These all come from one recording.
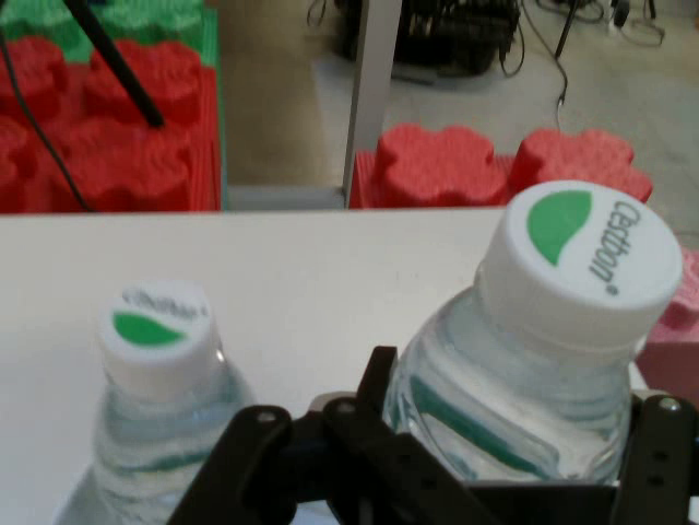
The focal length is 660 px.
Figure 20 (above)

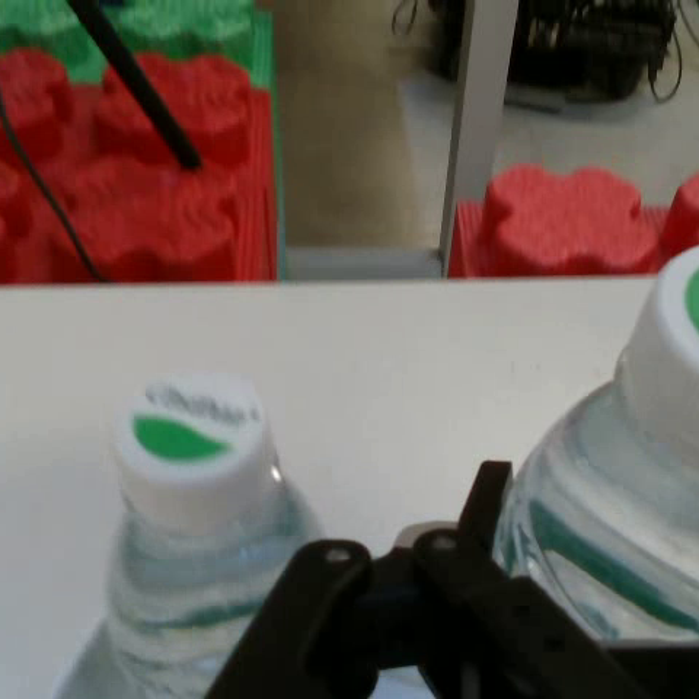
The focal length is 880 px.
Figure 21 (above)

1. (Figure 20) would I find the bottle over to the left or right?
left
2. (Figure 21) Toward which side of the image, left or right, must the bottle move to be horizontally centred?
right
